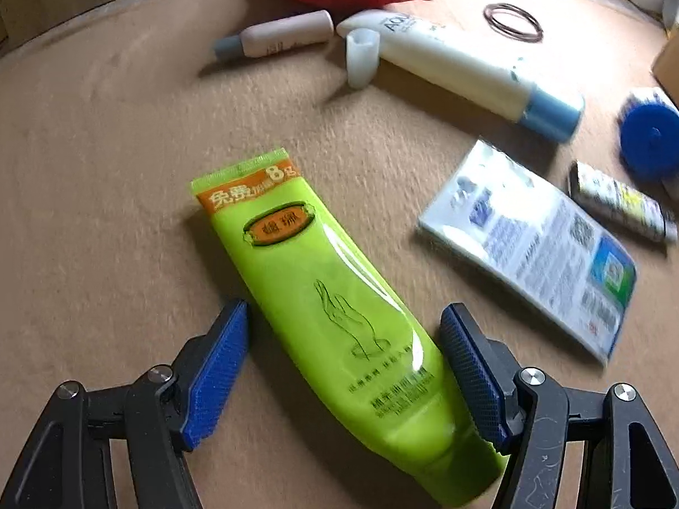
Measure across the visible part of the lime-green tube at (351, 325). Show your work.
Real size ≈ 4.0 cm
Endpoints: (297, 368), (395, 292)
Apparent size = √((395 − 297)² + (368 − 292)²) = 124 px
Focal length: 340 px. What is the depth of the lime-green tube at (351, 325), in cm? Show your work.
Distance from the camera = focal length × real size ÷ apparent size = 340 × 4.0 ÷ 124 = 11.0 cm
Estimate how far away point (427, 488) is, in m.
0.082
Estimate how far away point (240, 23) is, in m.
0.210
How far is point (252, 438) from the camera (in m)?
0.099
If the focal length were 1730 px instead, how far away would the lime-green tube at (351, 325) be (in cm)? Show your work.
Distance from the camera = focal length × real size ÷ apparent size = 1730 × 4.0 ÷ 124 = 55.8 cm
